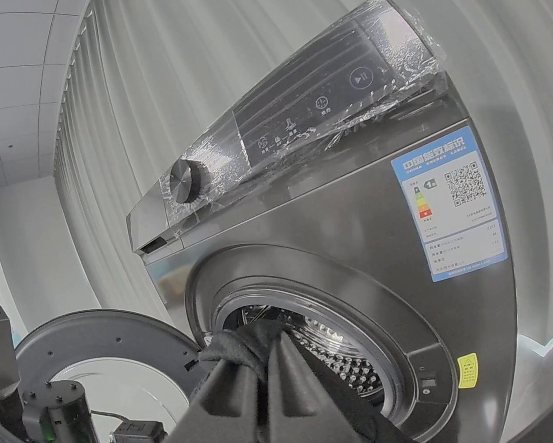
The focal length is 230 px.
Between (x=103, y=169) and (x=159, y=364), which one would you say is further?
(x=103, y=169)

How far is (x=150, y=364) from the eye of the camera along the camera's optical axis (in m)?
0.35

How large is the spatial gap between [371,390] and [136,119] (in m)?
1.37

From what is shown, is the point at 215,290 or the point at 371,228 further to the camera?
the point at 215,290

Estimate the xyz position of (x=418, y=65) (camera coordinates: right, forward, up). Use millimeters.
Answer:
(102, 126, 107)

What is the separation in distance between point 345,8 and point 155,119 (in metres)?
0.88

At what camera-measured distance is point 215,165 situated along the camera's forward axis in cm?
25.5

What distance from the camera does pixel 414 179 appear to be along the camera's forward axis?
161 millimetres

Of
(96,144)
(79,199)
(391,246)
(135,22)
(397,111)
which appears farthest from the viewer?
(79,199)

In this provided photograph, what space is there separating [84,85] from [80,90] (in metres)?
0.13

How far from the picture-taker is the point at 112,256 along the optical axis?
5.731ft

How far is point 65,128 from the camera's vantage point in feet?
6.37

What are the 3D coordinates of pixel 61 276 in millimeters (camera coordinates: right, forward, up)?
(-3267, 2570, -905)

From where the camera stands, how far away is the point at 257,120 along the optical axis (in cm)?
21.3

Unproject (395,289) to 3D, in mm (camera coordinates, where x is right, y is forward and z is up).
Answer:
(110, 197, -64)

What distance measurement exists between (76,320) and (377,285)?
1.543ft

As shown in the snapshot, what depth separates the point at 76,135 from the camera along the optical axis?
66.60 inches

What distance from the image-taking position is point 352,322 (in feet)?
0.79

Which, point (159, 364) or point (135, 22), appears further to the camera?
point (135, 22)

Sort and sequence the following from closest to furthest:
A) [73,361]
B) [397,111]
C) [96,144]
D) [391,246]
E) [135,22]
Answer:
[397,111] → [391,246] → [73,361] → [135,22] → [96,144]

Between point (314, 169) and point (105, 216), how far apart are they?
1.99 meters

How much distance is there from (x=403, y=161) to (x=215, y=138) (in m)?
0.20

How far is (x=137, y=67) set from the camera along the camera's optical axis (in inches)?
34.56
